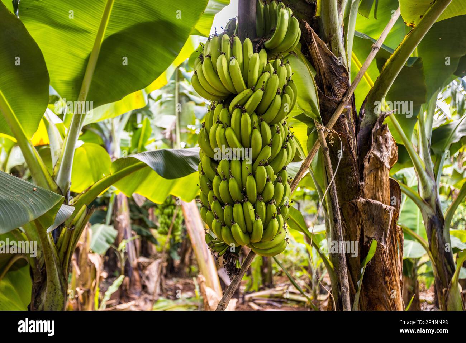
Q: distance from camera to the yellowing banana leaf at [117, 108]? In metres, please. No need to be exact.
A: 2.9 meters.
Q: Say how far the green banana at [246, 57] is from the yellowing banana leaf at [117, 108]. In metres, please. No need to be exact.
A: 1.8 meters.
Q: Point [65, 35] or the bunch of green banana at [251, 133], farther from camera?
A: Point [65, 35].
Q: I need to know: is the green banana at [246, 57] over 3 meters from the camera? Answer yes or no.
A: No.
Q: Where along the depth axis is point [382, 245], counting from the camera? In metres, please. No need to be exact.
A: 1.7 meters.
Q: From where this photo was taken, how far away is point [264, 174]? In metres, please. No need to be exact.
A: 1.4 meters.
Q: Find the distance between point [210, 139] and the camera. In metres, please. No need to be exact.
A: 1.4 meters.
